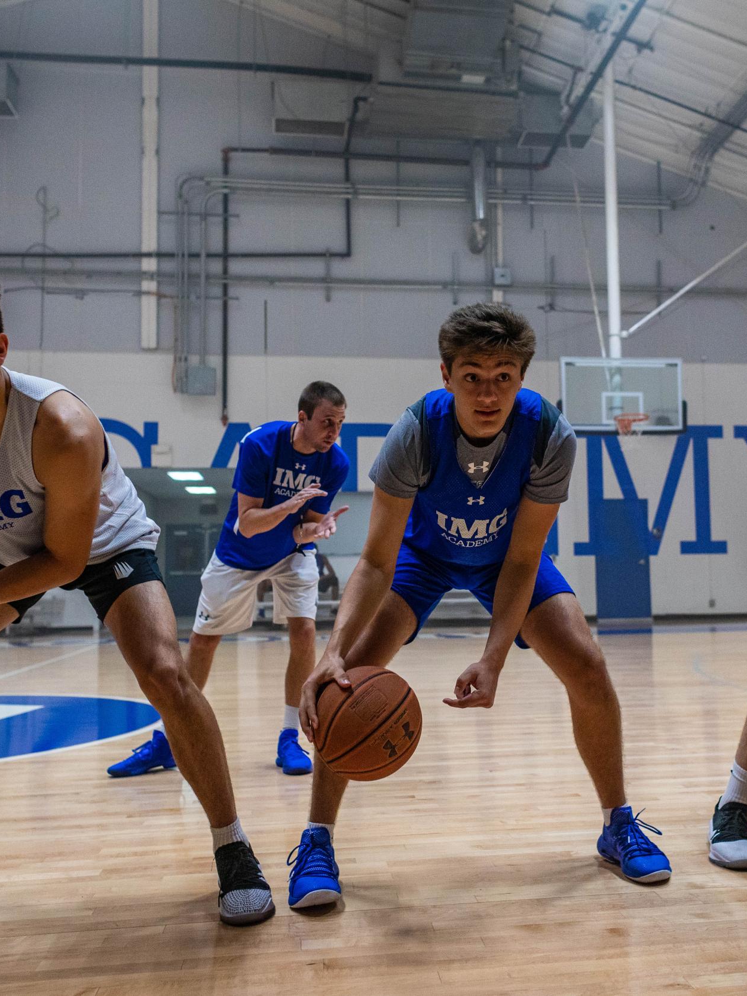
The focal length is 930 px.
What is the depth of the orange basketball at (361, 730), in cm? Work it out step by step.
Edge pixels: (367, 666), (367, 780)
Real size ~ 28.0 cm
Apparent size = 780 - 666 = 114 px
Distance = focal length * real size / apparent size = 930 * 28.0 / 114 = 228.4 cm
